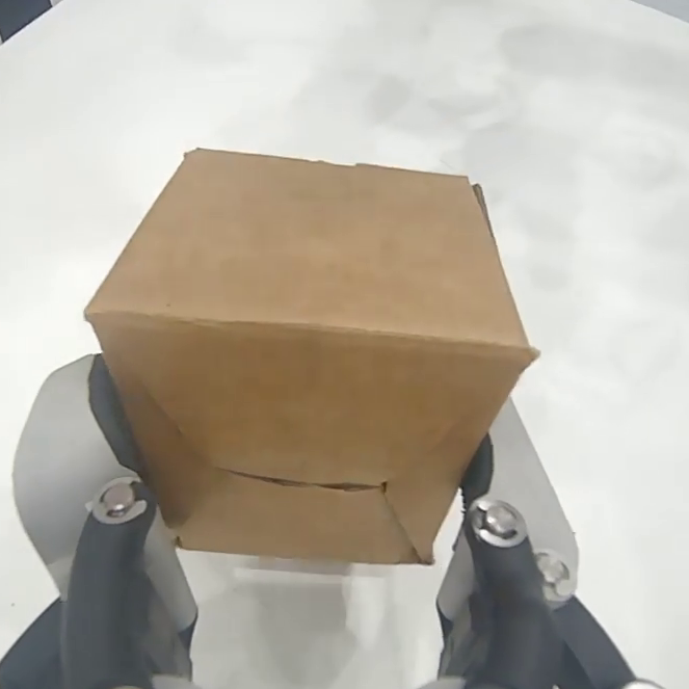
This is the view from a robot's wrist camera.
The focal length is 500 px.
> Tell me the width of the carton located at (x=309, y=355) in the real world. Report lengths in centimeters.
7.7cm
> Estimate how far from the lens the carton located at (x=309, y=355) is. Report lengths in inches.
3.5in
